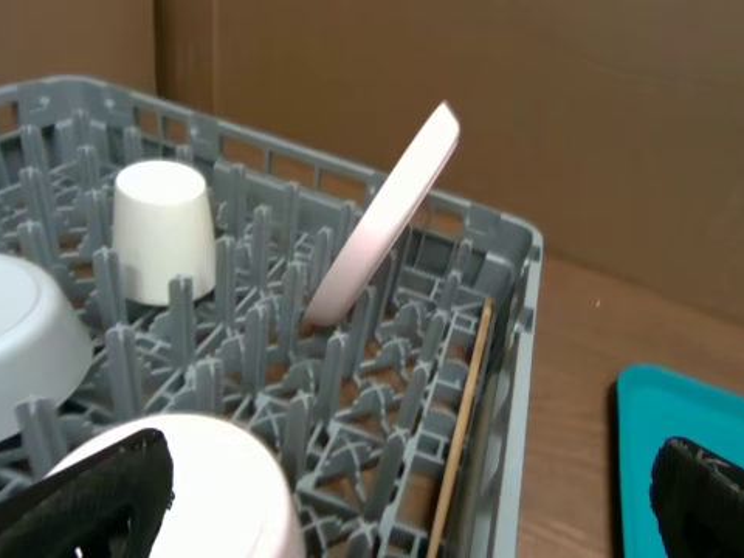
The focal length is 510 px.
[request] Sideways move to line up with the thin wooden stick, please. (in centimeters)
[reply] 6.7cm to the right.
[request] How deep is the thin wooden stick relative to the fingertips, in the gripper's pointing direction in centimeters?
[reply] Estimated 34.1cm.
